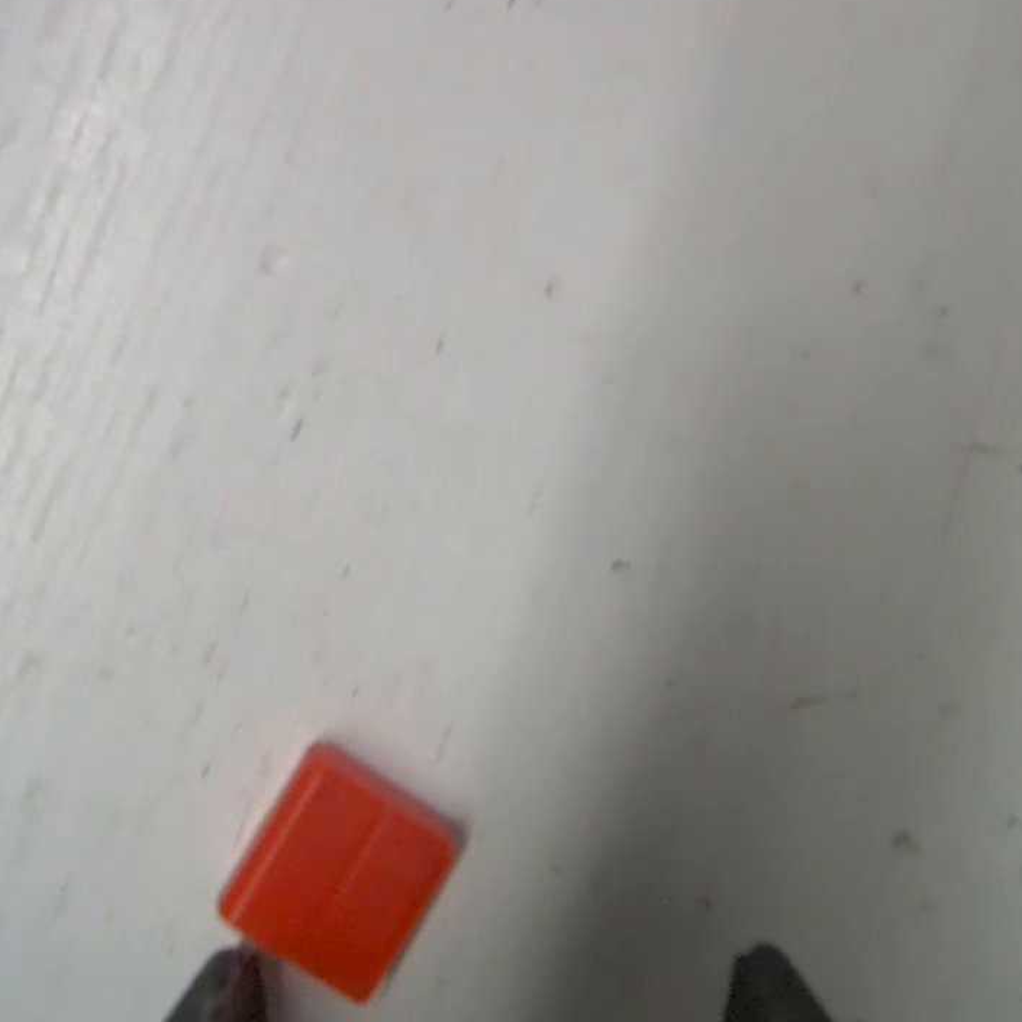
I need the width of the orange cap at pixel (x=338, y=870).
0.018 metres

Could you estimate how far the orange cap at pixel (x=338, y=870) is from the camera?
0.092 metres

